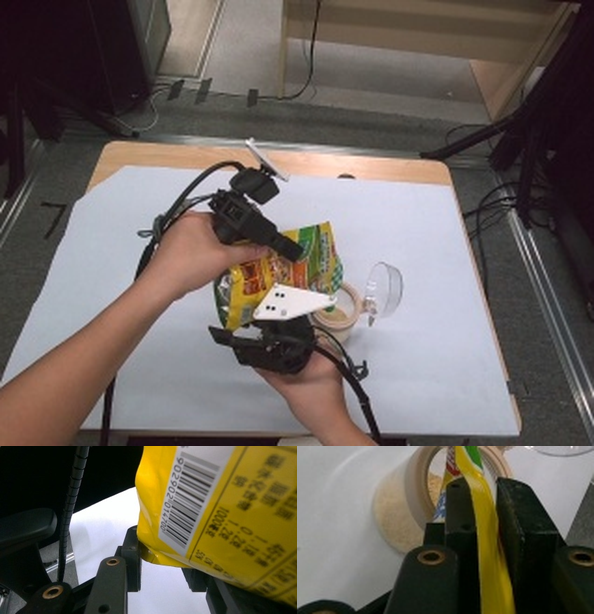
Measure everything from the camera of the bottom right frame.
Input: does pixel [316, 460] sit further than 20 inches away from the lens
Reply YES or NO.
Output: NO
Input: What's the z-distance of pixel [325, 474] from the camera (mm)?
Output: 272 millimeters
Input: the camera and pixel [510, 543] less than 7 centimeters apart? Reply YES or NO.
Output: NO
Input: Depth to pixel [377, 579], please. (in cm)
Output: 28.2 centimeters
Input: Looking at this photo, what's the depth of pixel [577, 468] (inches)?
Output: 16.3 inches
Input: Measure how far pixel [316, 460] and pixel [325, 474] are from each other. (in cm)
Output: 1.3 centimeters
